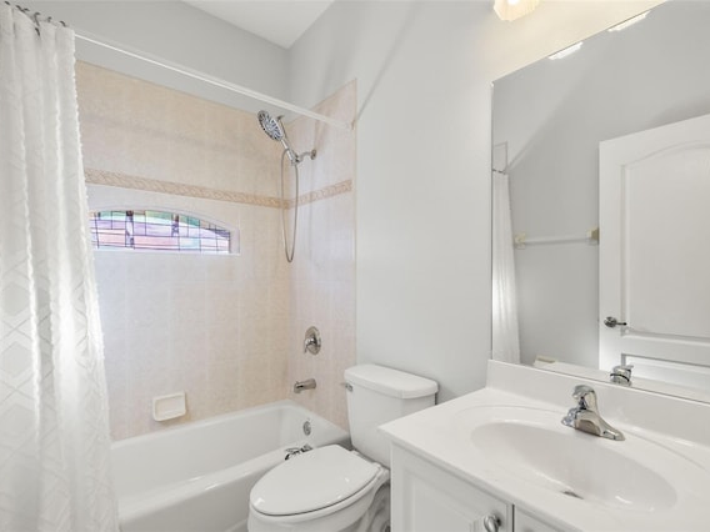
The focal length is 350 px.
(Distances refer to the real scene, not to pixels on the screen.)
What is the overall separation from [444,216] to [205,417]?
5.62ft

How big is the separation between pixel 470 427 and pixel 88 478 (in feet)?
3.82

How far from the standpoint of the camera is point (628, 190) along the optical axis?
922 millimetres

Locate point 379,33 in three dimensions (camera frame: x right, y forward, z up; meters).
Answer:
(0.12, 1.66, 1.09)

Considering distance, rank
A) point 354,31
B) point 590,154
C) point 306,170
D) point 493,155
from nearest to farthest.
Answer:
1. point 590,154
2. point 493,155
3. point 354,31
4. point 306,170

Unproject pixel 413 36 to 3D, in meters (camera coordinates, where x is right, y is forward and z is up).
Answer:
(0.25, 1.49, 0.97)

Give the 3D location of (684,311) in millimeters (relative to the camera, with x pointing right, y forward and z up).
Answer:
(796, 832, -110)

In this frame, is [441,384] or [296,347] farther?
[296,347]

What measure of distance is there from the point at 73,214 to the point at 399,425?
1.20 metres

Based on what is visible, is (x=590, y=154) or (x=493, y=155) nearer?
(x=590, y=154)

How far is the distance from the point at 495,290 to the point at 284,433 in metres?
1.66

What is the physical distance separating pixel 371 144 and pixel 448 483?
1.43m

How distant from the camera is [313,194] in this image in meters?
2.11

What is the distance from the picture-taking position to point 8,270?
1064 millimetres

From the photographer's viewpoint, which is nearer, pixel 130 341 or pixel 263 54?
pixel 130 341

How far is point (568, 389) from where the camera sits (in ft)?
3.27

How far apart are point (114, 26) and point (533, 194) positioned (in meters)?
2.11

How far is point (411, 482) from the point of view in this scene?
839 millimetres

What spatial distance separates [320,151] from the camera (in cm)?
205

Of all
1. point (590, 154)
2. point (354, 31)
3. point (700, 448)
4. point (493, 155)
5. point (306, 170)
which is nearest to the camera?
point (700, 448)

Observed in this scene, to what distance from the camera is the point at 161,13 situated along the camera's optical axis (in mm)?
1915

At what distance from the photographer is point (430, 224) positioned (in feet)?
4.65

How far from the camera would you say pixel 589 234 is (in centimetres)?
100
